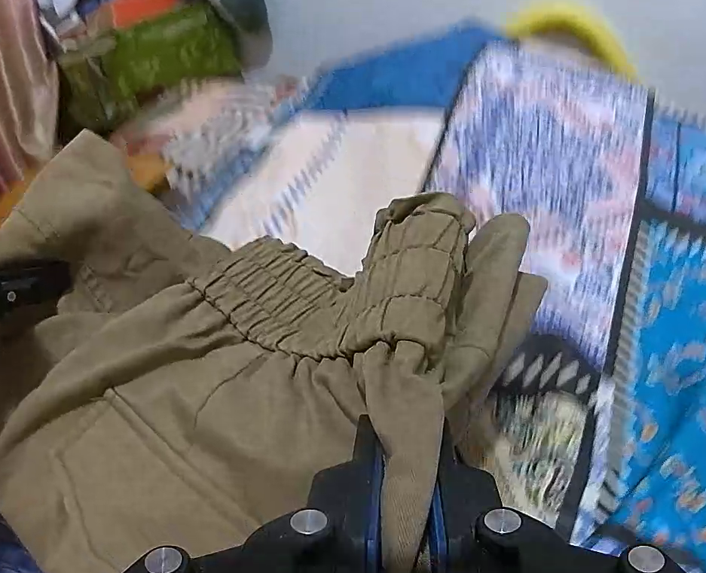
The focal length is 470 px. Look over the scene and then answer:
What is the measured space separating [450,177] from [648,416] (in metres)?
0.223

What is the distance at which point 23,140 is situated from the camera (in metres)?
1.188

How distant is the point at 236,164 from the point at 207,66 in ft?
3.490

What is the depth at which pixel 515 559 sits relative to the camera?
0.207ft

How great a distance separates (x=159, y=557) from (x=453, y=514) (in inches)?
2.11

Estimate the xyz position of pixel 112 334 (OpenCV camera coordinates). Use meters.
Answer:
(-0.101, 0.018, 0.176)

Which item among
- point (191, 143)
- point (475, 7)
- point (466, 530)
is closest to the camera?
point (466, 530)

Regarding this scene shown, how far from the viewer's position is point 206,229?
391mm

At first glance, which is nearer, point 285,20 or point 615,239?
point 615,239

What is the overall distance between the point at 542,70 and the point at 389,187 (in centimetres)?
20.4

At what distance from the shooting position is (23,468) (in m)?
0.154

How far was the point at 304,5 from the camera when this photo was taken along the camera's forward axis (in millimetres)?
1237

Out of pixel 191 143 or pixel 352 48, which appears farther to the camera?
pixel 352 48

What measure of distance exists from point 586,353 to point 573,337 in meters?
0.011

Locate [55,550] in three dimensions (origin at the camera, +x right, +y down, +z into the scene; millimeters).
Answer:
(-116, 95, 128)

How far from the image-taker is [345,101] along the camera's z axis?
0.455 meters

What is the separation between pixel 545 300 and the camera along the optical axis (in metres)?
0.245

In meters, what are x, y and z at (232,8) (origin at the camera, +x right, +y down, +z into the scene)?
(-0.388, -0.859, 1.226)

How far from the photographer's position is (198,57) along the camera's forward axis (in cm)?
124.4

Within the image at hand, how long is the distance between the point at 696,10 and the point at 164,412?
1.238 m

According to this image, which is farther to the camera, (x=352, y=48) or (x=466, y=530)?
(x=352, y=48)

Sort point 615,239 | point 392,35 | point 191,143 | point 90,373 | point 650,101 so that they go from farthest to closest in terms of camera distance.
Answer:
point 392,35 > point 191,143 > point 650,101 > point 615,239 > point 90,373

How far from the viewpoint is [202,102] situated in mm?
803
